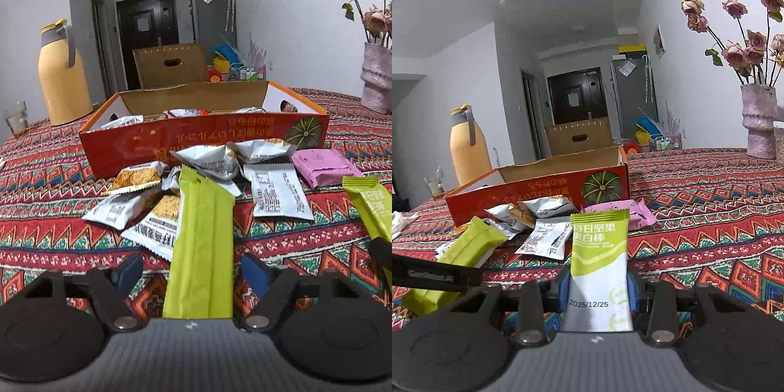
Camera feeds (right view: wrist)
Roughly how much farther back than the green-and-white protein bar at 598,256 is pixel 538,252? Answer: Approximately 3.8 in
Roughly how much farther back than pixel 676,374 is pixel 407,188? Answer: Approximately 121.1 in
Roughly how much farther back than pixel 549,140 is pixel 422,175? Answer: Approximately 68.1 in
